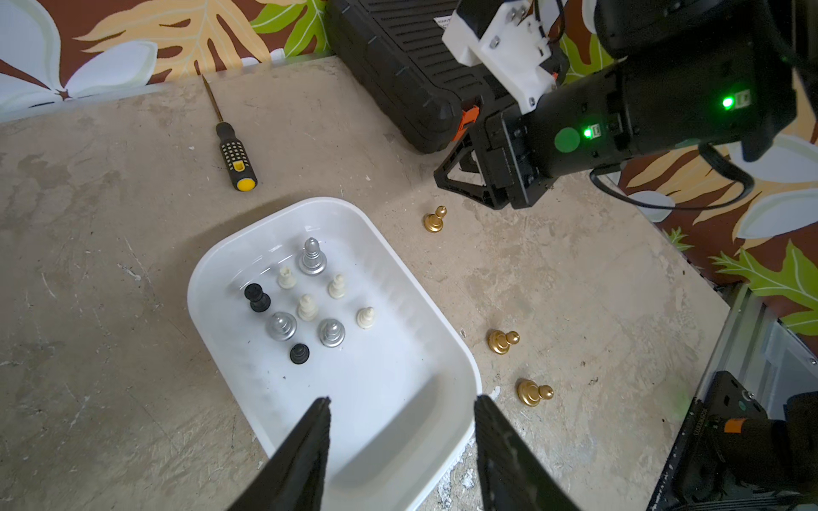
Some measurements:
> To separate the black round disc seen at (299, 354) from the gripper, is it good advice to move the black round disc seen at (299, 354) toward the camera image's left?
yes
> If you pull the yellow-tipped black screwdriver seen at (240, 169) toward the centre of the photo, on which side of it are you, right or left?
right
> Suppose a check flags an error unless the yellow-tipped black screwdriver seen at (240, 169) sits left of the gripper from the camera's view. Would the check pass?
yes
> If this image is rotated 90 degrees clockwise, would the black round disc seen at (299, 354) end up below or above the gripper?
above
